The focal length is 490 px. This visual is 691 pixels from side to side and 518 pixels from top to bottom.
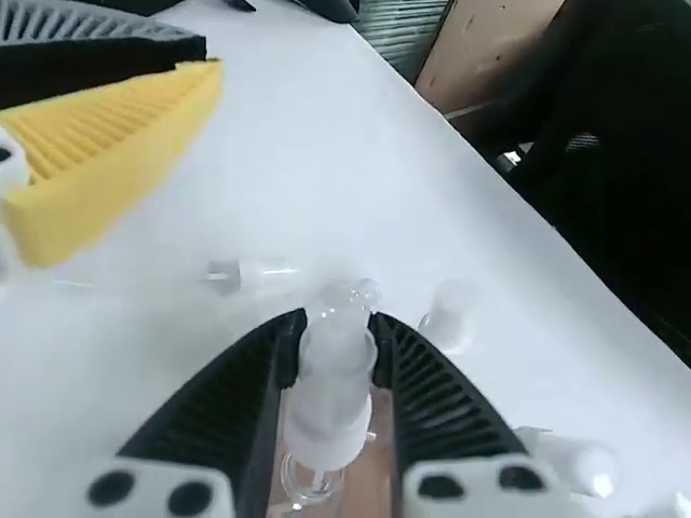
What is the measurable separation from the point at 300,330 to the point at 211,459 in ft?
0.179

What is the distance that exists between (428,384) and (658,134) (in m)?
0.427

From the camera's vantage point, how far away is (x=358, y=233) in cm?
40.6

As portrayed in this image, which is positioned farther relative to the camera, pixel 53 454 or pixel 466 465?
pixel 53 454

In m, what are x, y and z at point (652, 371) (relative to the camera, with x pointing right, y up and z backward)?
(0.262, -0.098, -0.411)

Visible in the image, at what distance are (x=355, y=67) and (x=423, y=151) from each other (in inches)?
5.48

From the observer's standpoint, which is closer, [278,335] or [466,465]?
[466,465]

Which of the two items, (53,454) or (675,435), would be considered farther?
(675,435)

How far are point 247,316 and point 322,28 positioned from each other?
0.406 m

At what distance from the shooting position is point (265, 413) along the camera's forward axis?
98 mm

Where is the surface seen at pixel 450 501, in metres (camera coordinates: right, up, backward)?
(0.017, -0.038, -0.075)

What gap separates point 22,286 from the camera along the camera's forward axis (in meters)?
0.294

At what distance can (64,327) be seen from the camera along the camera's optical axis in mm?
287

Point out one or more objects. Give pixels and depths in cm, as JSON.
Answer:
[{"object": "bottle", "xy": [329, 378], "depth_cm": 13.1}]

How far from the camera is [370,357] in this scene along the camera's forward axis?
128mm

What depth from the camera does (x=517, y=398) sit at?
356 millimetres

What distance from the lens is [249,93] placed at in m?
0.470

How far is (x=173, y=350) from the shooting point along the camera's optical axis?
0.300 m
